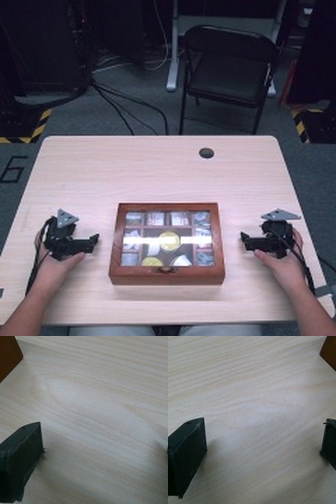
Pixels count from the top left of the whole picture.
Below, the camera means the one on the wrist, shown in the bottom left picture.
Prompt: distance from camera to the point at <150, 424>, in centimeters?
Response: The point at <150, 424> sits about 11 centimeters away.

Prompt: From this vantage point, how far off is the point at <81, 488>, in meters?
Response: 0.09 meters or so.

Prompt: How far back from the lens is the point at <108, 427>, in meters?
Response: 0.11 meters or so.

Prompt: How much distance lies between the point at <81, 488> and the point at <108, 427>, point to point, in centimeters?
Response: roughly 4 centimeters

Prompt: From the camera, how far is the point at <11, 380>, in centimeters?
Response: The point at <11, 380> sits about 14 centimeters away.

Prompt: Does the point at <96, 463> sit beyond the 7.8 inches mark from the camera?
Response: no

